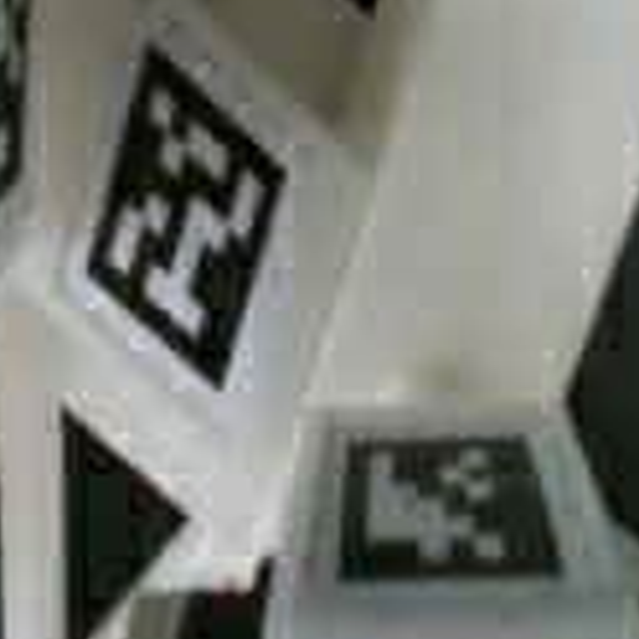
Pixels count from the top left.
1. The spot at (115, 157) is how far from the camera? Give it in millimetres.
107
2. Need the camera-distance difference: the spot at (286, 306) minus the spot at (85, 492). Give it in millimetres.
-113
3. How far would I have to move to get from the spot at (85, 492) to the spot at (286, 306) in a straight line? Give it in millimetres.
130
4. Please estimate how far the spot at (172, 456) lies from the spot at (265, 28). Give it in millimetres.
94
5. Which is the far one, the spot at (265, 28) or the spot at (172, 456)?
spot at (265, 28)
